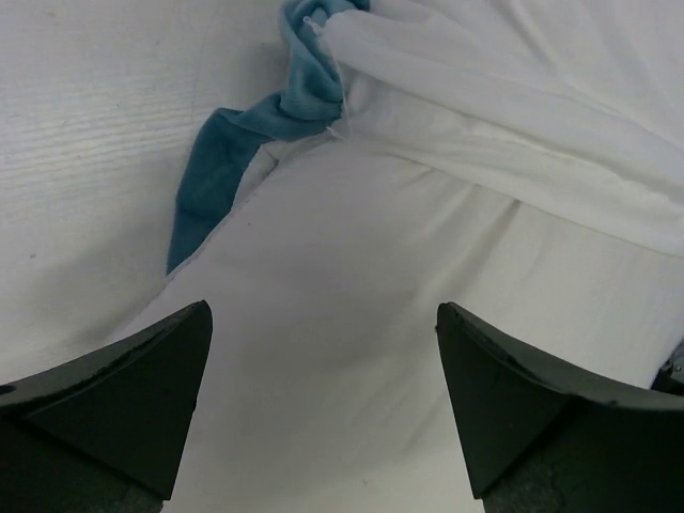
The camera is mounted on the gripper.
<question>Depth of the spot at (623, 388) from the viewer?</question>
<answer>0.075 m</answer>
<question>Tell me how far into the scene the spot at (142, 245) sits, measured from the camera.</question>
<answer>0.295 m</answer>
<question>Report the depth value at the spot at (77, 251).</question>
<answer>0.280 m</answer>
<question>Camera-to-spot at (176, 463) range?</question>
<answer>0.119 m</answer>
<question>Give me the depth of the spot at (130, 183).</question>
<answer>0.284 m</answer>
